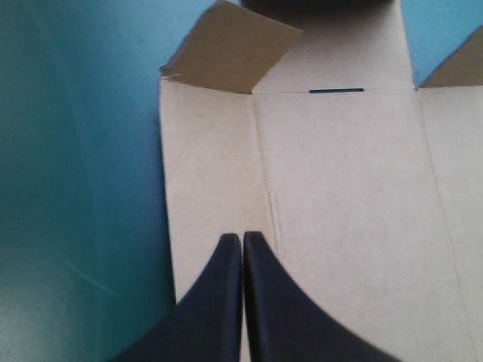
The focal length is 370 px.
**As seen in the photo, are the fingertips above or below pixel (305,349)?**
above

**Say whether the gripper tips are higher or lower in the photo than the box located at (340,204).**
lower

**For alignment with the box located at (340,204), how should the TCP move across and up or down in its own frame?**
right: 9.9 cm; down: 9.3 cm

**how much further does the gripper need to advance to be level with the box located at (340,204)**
22.0 cm

